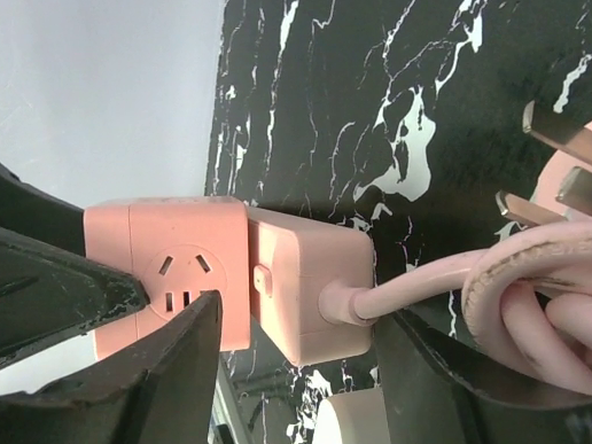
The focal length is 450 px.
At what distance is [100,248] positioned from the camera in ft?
0.527

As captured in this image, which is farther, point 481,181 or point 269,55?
point 269,55

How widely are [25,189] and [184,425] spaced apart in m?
0.160

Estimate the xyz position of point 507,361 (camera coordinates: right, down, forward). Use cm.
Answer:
(4.2, 2.8, 8.7)

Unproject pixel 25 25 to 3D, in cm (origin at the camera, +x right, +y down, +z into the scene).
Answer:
(-20.8, -15.1, 35.3)

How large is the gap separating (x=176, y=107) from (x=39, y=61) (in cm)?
11.4

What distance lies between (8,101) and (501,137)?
1.310 ft

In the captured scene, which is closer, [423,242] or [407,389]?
[407,389]

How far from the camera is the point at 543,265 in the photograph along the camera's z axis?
2.94 inches

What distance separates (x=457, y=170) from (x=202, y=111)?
0.338 metres

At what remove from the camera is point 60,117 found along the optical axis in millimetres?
403

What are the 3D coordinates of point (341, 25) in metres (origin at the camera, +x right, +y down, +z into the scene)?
(0.020, -0.086, 0.199)

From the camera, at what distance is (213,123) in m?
0.385

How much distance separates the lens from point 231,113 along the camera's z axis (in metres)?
0.342

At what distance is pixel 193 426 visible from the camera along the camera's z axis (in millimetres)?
107

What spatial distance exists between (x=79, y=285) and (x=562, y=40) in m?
0.161

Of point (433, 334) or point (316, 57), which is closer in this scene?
point (433, 334)

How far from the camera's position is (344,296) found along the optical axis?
0.409 feet

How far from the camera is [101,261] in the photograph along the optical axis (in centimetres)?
16.1

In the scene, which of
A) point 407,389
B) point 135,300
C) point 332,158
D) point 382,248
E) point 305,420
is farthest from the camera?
point 305,420

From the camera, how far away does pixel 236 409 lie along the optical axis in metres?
0.397

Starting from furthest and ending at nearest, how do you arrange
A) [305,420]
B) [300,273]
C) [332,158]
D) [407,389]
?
1. [305,420]
2. [332,158]
3. [300,273]
4. [407,389]

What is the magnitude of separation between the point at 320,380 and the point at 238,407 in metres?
0.181
